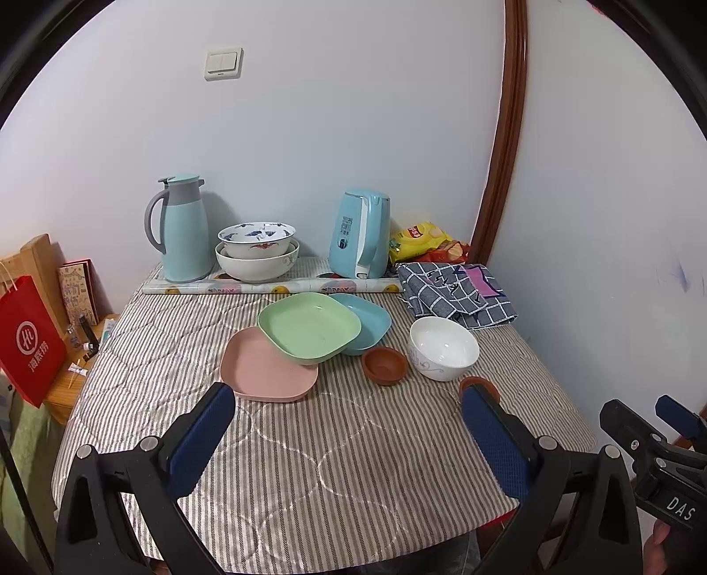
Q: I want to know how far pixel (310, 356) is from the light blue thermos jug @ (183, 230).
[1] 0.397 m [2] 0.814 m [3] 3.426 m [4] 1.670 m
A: 1
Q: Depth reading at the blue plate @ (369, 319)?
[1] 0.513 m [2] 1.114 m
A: 1
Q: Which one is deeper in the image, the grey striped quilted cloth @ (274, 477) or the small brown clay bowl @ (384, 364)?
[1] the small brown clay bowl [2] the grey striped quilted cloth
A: 1
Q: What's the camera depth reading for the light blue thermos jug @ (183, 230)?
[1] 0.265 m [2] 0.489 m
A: 2
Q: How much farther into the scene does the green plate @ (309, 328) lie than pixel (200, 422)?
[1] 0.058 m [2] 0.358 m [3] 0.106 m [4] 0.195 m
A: 2
